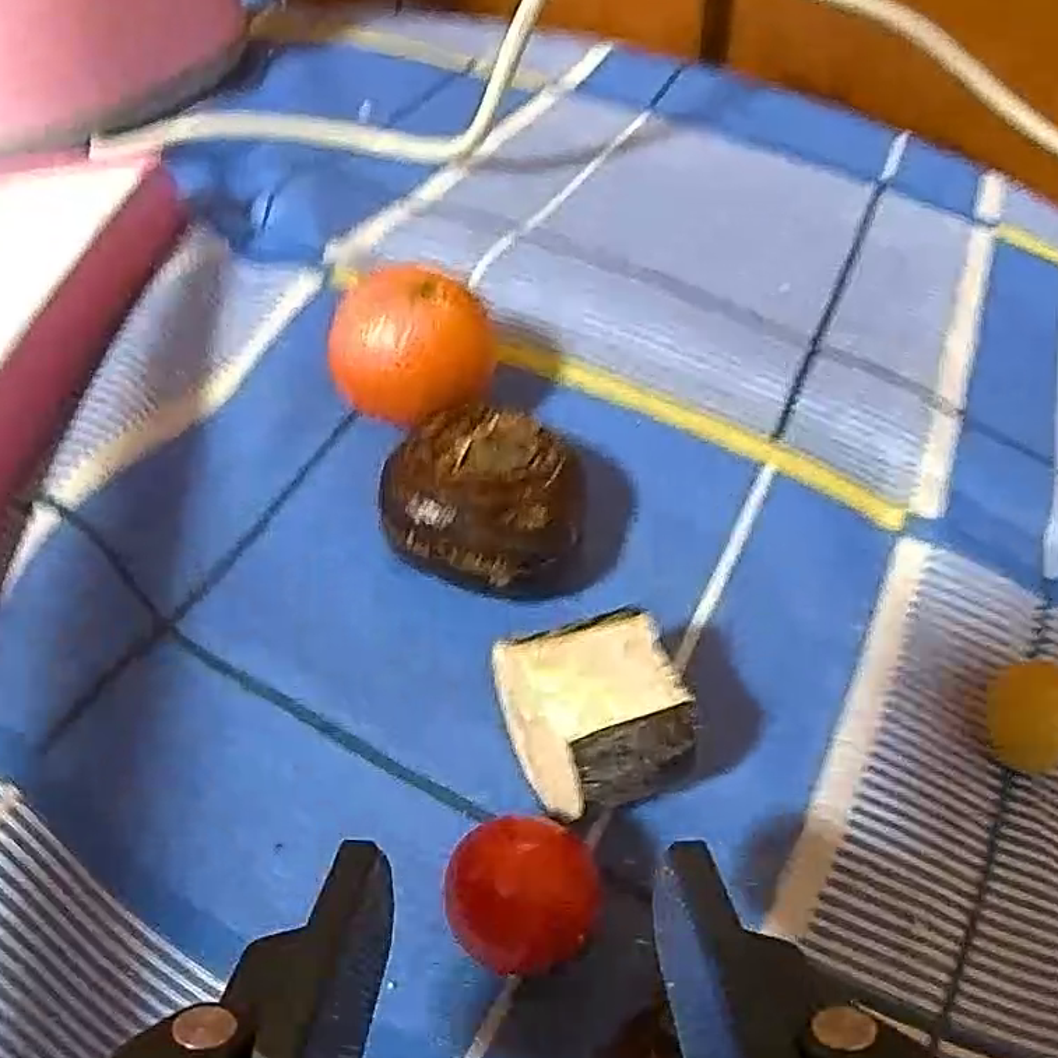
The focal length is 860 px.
viewer distance to the red tomato at (520, 879) (cm): 13
